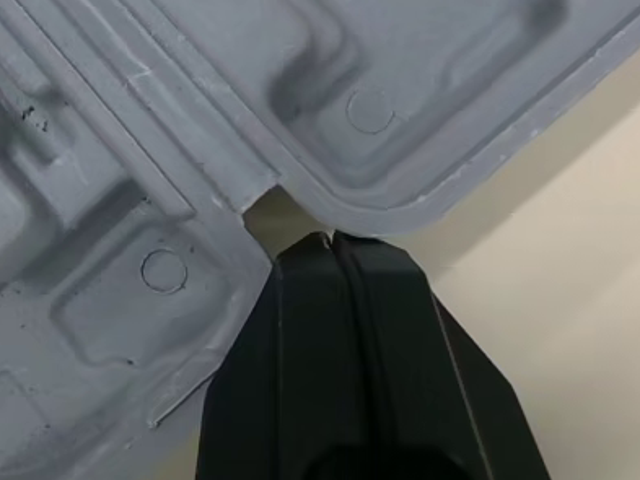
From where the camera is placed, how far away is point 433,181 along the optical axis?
0.308ft

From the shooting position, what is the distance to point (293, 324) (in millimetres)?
70

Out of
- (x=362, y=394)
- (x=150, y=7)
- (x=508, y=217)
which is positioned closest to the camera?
(x=362, y=394)

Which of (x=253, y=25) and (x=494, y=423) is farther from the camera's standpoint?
(x=253, y=25)

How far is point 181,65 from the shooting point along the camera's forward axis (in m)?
0.094

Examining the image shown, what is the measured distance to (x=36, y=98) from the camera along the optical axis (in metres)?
0.101

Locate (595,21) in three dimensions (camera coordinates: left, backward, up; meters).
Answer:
(-0.041, -0.094, 0.032)

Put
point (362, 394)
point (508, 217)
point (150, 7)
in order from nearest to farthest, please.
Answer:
1. point (362, 394)
2. point (150, 7)
3. point (508, 217)

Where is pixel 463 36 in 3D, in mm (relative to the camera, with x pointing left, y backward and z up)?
(-24, -106, 34)

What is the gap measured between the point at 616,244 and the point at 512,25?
44 mm

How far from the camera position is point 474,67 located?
0.345ft

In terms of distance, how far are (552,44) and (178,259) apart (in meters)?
0.070

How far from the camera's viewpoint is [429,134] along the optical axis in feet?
0.332

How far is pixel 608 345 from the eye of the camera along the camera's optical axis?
0.390ft

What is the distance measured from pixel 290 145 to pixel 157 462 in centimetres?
5.2

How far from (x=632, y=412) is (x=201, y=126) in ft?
0.300

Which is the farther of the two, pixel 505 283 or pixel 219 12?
pixel 505 283

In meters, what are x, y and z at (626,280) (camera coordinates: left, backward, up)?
(-0.055, -0.118, -0.007)

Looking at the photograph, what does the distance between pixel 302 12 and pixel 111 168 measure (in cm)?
4.0

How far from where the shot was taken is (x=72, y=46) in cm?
9.5

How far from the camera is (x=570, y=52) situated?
9.5 cm

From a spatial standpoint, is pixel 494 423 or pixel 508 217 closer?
pixel 494 423

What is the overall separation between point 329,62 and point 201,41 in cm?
2.2
